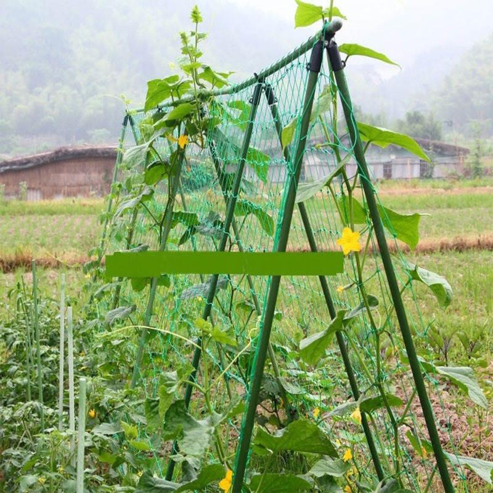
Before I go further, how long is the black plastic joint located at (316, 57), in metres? 0.11 m.
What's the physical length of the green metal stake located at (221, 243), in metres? 1.60 m.
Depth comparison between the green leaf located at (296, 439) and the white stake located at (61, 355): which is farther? The white stake.
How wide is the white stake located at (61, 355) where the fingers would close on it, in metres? 0.01 m.
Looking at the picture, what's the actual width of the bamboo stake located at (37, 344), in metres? 0.01 m.
